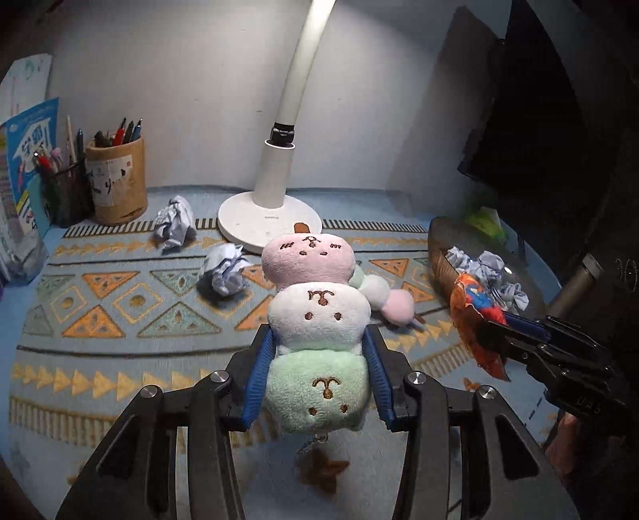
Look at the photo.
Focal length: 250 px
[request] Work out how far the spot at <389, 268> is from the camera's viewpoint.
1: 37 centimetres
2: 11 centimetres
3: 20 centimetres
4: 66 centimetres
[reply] 1
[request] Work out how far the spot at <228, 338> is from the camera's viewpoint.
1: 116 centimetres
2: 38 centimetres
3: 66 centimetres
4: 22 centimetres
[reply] 4
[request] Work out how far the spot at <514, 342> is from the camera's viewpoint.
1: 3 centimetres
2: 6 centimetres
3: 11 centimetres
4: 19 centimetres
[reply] 3
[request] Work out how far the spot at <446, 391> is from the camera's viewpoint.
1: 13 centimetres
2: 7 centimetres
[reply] 2
